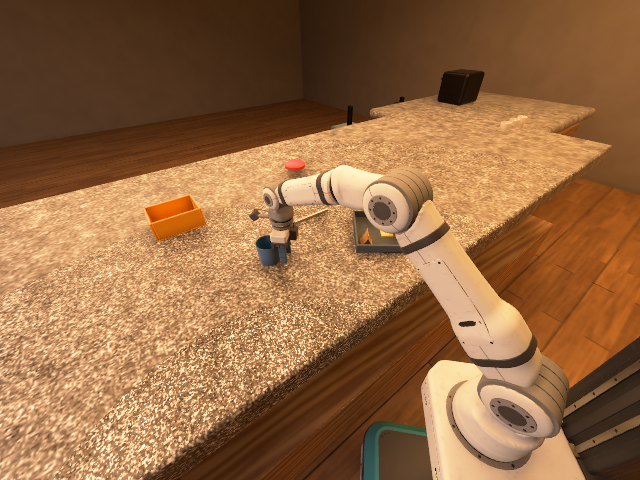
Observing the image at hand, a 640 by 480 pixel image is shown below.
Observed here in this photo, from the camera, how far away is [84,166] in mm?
4178

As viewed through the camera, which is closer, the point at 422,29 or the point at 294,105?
the point at 422,29

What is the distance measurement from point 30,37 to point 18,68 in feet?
1.869

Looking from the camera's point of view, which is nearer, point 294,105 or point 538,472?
point 538,472

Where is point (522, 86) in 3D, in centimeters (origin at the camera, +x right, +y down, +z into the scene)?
(287.5, -218.0, 375.3)

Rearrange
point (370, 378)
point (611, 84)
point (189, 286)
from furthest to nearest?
1. point (611, 84)
2. point (370, 378)
3. point (189, 286)

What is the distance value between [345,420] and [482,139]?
1.900 metres

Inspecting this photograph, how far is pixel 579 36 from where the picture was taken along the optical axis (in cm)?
315.3

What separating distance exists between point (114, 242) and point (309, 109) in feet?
22.491

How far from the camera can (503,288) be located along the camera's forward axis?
2.127 metres

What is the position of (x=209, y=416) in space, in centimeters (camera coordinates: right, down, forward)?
(-22.2, 35.5, 53.1)

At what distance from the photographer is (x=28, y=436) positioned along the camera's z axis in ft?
1.671

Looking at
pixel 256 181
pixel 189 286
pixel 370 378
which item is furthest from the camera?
pixel 256 181

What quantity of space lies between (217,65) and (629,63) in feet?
23.359

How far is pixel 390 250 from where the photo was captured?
0.895 m

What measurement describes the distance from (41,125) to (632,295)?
878.5 centimetres

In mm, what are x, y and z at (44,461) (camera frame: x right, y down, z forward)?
(-500, 402, 479)

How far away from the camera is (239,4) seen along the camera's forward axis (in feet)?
19.577

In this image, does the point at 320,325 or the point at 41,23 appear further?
the point at 41,23

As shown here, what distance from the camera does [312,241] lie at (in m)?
0.963

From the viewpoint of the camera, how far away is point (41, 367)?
2.014 feet

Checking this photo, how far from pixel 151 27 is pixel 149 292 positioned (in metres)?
6.967

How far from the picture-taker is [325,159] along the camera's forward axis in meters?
1.560
